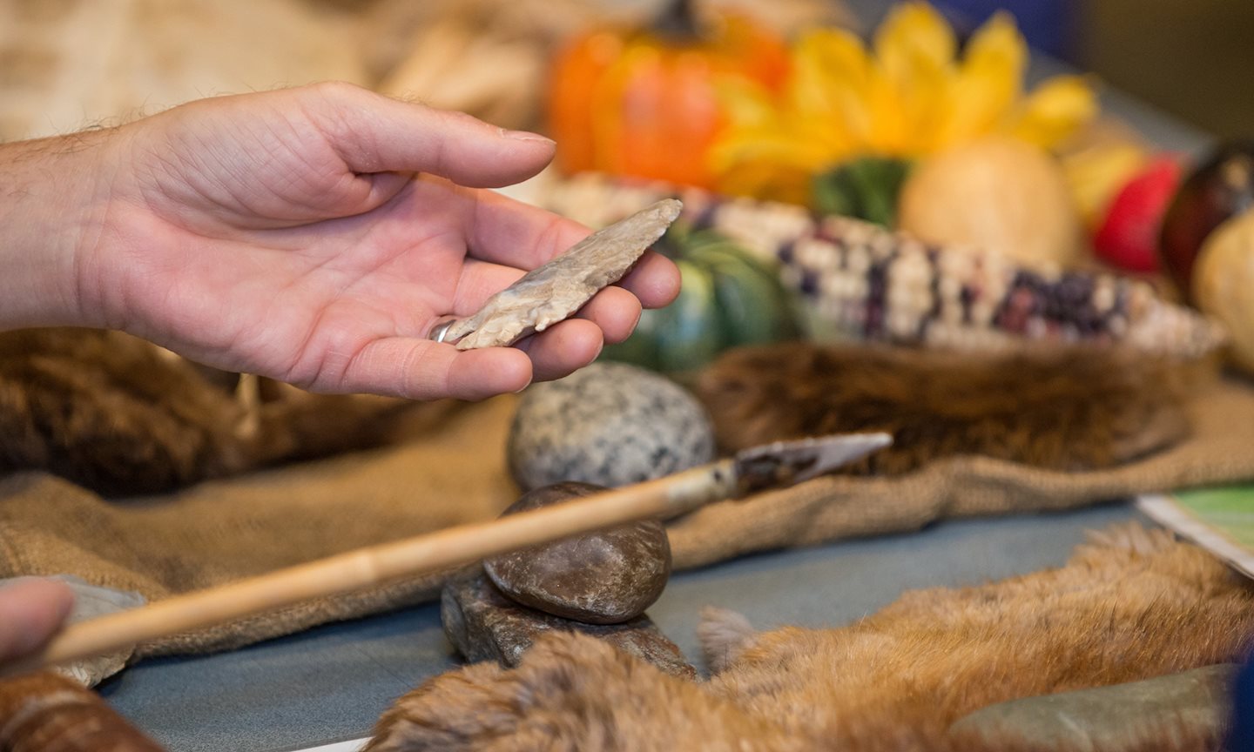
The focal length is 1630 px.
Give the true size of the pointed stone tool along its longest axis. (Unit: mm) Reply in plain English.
I make the pointed stone tool about 77 mm.
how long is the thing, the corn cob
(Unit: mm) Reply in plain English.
Looks like 265 mm.
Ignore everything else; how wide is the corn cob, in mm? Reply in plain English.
Close to 38 mm.
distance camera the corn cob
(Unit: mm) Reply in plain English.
630 mm from the camera.
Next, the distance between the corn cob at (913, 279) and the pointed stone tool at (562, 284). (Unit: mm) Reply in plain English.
Approximately 224 mm.
